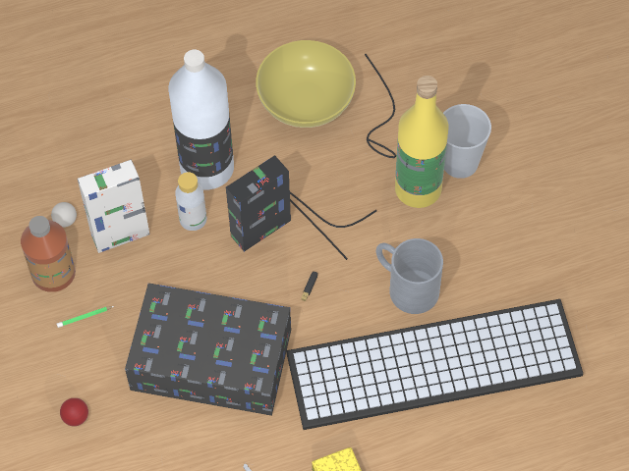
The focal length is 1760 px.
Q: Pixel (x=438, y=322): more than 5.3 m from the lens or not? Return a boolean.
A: False
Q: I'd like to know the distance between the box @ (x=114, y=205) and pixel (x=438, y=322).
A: 0.53 m.
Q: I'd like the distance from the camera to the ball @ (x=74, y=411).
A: 2.61 m.
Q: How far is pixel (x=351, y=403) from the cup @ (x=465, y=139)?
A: 0.50 m.
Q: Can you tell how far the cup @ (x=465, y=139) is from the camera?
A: 2.85 m.
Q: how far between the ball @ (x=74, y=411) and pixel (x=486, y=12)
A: 1.00 m.
